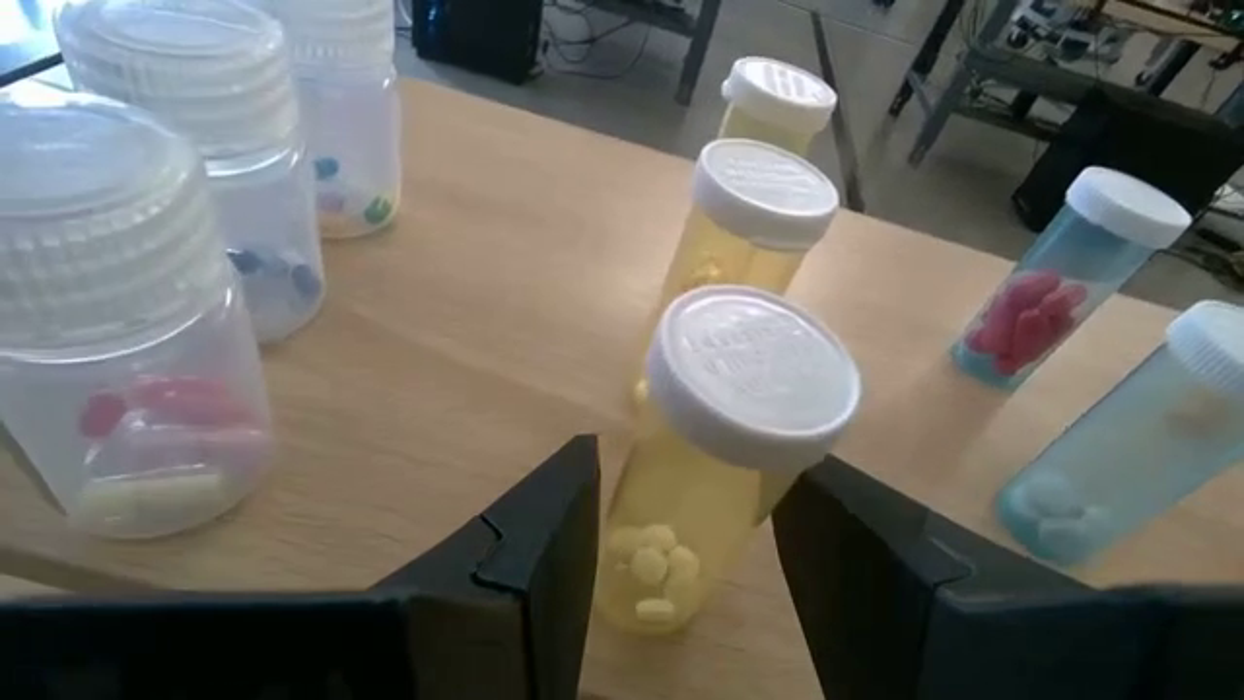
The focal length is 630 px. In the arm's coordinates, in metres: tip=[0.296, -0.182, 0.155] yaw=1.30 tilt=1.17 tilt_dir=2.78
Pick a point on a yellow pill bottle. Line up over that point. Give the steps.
Yellow pill bottle: at (718, 457)
Spot straight below the gripper: (695, 458)
Gap right in the picture ~ -0.007 m (as if seen from straight overhead; perspective puts the point's pixel right of the landing spot)
Gap up in the picture ~ -0.023 m
Picture right, in the arm's axes = (cos(yaw), sin(yaw)) = (cos(1.30), sin(1.30)) = (0.267, 0.964)
Picture up, in the arm's axes = (-sin(yaw), cos(yaw)) = (-0.964, 0.267)
Move = gap right * picture right + gap up * picture up = -0.007 * (0.267, 0.964) + (-0.023) * (-0.964, 0.267) = (0.020, -0.013) m
Goal = tip + move = (0.296, -0.182) + (0.020, -0.013) = (0.316, -0.195) m
Distance to move = sqrt(0.020**2 + (-0.013)**2) = 0.024 m
Lined up before moving (within 0.02 m)? 0.024 >= 0.02, so no
